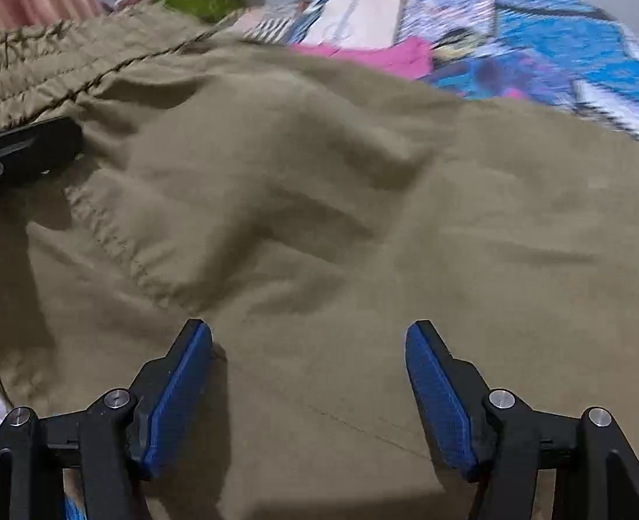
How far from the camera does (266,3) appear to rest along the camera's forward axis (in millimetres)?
1425

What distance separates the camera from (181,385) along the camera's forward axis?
7.8 cm

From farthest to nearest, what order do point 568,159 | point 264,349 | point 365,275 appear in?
1. point 568,159
2. point 365,275
3. point 264,349

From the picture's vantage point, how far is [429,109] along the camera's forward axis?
0.20 m

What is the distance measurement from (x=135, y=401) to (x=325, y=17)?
68.8 centimetres

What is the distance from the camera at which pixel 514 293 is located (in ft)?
0.41

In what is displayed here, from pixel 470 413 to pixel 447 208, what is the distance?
0.339ft

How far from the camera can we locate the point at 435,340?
96 millimetres

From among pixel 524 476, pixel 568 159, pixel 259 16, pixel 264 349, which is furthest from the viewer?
pixel 259 16

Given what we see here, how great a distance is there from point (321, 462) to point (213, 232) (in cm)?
8.6

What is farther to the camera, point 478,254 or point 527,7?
point 527,7

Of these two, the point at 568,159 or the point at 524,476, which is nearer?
the point at 524,476

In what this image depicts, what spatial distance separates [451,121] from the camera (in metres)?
0.19

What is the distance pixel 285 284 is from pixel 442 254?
64 mm

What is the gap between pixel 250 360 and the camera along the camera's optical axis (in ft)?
0.36

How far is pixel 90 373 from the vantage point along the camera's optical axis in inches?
3.82

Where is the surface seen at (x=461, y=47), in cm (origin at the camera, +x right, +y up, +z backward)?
(18.5, 26.9, -37.7)

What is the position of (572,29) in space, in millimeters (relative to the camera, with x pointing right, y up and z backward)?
(392, 340, -361)

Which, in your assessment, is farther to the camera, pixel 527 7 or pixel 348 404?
pixel 527 7

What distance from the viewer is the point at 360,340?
0.12 metres

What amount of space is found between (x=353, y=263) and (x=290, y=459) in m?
0.08

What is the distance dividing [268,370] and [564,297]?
0.381ft

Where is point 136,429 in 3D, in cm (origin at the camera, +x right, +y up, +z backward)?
(-3.8, -3.6, -6.2)
